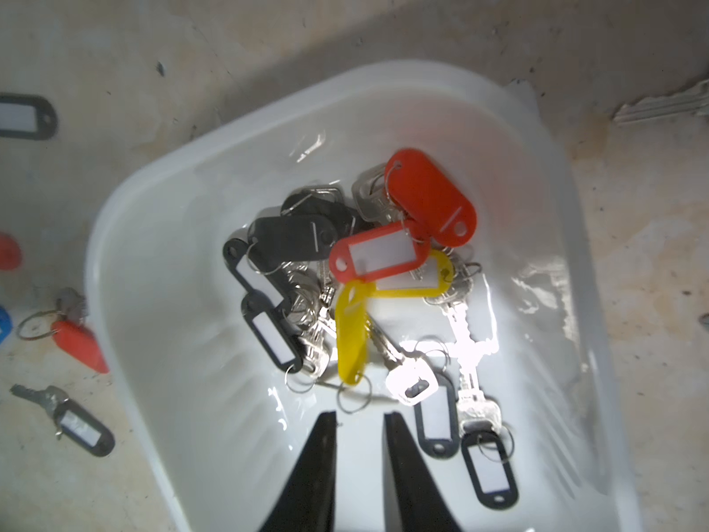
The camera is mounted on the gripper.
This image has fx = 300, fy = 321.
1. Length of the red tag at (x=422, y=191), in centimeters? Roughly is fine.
5 centimeters
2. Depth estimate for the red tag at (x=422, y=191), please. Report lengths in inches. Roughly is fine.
5 inches
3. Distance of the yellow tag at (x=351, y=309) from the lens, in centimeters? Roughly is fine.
13 centimeters
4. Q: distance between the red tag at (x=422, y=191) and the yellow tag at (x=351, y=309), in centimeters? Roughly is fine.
6 centimeters
